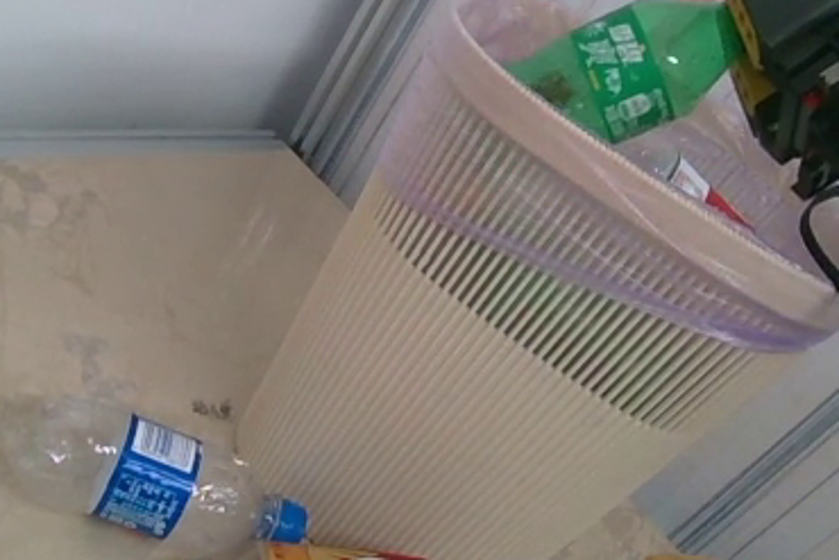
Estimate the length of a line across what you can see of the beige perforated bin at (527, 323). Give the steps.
Actual size ~ 20.5 cm
Edge pixels: (361, 200), (640, 482)
Apparent size = sqrt((640 - 361)**2 + (482 - 200)**2) = 397 px
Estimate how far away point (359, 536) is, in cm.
50.9
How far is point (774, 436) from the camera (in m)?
0.723
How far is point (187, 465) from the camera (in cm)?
45.8
